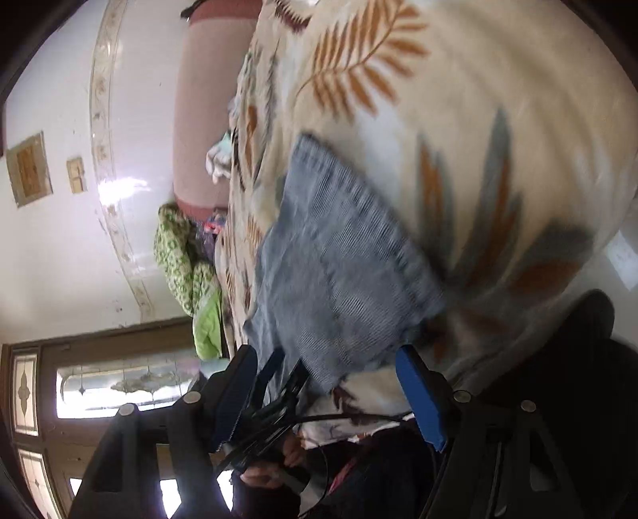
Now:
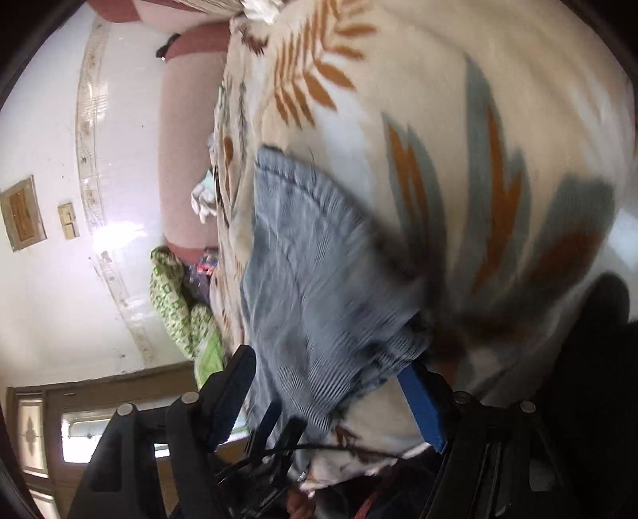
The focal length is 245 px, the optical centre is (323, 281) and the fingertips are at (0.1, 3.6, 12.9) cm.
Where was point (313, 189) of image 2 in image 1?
[351, 185]
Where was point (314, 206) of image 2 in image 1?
[349, 199]
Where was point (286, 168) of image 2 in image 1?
[326, 162]
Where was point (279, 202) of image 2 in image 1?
[313, 188]
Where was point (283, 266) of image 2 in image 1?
[307, 242]
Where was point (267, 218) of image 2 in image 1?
[298, 199]
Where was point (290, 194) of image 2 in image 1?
[326, 184]
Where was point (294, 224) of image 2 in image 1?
[325, 209]
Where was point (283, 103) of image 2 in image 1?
[321, 92]
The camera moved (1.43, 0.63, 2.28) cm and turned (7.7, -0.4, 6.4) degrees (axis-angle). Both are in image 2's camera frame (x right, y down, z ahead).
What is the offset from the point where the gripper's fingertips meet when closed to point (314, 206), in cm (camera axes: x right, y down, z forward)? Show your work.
Match in image 1: (349, 199)
Lens distortion: too large to triangulate
Depth by eye ≈ 12.8 cm
Right of the camera ≈ -0.5 cm
Down from the camera ≈ -4.1 cm
Offset = (right, down, depth) − fingertips = (-0.5, -4.1, 12.8) − (0.1, 3.6, 12.9) = (-0.6, -7.7, -0.1) cm
Between the fingers? no
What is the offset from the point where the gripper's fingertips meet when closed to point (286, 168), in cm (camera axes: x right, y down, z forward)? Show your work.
Match in image 1: (326, 162)
Lens distortion: too large to triangulate
Depth by eye ≈ 14.4 cm
Right of the camera ≈ -2.4 cm
Down from the camera ≈ -7.2 cm
Offset = (right, down, depth) − fingertips = (-2.4, -7.2, 14.4) − (0.1, 3.6, 12.9) = (-2.5, -10.8, 1.5) cm
Between the fingers? no
